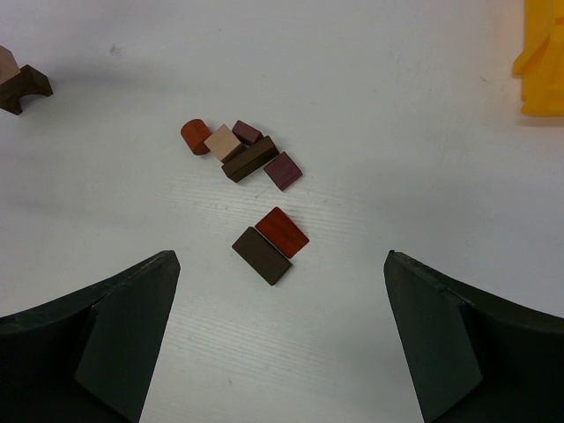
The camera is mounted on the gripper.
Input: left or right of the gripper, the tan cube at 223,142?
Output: left
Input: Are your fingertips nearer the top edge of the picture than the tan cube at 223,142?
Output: no
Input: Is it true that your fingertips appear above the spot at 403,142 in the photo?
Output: no
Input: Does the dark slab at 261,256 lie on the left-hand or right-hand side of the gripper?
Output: left
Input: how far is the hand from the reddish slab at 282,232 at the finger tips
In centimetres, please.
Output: 19.8
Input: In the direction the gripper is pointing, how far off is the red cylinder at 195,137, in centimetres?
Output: 22.0
